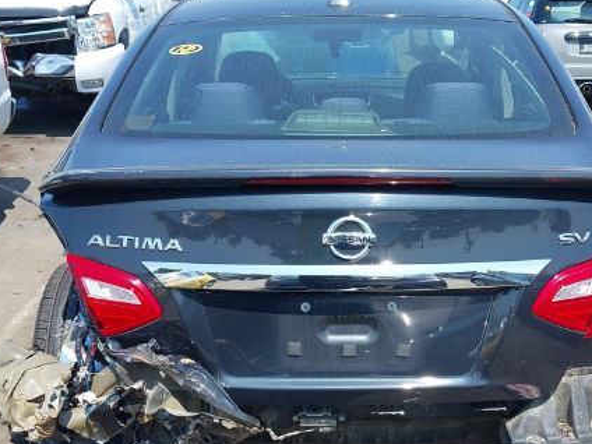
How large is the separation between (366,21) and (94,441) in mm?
1912

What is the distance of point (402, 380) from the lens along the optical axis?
8.28 ft

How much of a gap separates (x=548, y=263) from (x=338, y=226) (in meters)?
0.57

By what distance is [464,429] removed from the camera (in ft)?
8.55

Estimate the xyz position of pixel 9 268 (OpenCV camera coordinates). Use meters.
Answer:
(-1.88, 0.31, 6.37)

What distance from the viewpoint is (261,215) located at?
251cm

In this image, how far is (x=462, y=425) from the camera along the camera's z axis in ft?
8.54

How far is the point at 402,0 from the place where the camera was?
3.91 m

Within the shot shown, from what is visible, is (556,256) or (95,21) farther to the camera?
(95,21)

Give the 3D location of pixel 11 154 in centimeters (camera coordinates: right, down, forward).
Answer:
(-292, -69, 1008)

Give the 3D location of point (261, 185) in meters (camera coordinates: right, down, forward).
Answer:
(-0.09, -0.10, 2.55)

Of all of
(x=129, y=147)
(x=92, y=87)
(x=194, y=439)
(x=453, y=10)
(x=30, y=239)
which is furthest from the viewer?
(x=92, y=87)

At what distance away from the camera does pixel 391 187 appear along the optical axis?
2.52 metres

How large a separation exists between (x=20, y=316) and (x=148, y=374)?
128 inches

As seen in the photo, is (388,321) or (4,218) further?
(4,218)

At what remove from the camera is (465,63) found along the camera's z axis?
344 cm

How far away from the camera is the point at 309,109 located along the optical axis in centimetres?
324

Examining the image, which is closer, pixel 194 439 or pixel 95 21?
pixel 194 439

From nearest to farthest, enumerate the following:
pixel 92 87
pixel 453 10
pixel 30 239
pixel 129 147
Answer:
1. pixel 129 147
2. pixel 453 10
3. pixel 30 239
4. pixel 92 87

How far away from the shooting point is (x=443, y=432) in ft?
8.55

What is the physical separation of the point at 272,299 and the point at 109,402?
1.66 feet

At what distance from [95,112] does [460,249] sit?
4.55ft

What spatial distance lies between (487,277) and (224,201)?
73 cm
